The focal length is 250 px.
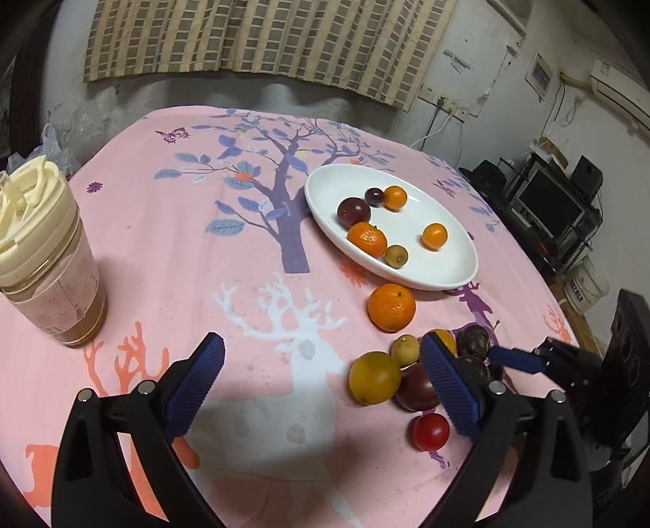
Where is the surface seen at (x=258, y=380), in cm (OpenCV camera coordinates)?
(-4.4, 7.9, 15.8)

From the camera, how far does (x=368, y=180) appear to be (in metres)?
0.399

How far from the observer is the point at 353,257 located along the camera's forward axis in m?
0.238

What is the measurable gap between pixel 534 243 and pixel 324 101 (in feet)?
3.689

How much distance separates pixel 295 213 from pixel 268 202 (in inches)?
1.50

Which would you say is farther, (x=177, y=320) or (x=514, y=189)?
(x=514, y=189)

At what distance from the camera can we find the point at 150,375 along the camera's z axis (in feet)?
0.427

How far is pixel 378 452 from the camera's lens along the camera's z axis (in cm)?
14.2

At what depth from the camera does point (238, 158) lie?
348 millimetres

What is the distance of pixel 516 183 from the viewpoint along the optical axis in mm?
1185

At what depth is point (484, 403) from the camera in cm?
6.1

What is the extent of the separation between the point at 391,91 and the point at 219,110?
28.03 inches

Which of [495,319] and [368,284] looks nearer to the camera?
[368,284]

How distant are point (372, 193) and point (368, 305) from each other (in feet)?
0.629

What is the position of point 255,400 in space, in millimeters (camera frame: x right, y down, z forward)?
(-45, 90, 147)

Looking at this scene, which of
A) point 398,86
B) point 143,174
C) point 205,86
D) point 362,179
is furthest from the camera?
point 398,86

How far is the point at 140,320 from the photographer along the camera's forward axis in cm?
15.2

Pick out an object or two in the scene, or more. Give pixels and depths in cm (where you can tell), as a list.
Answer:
- white plate [446,268]: 31.2 cm
- loose mandarin [391,306]: 20.6 cm
- lidded cup [48,260]
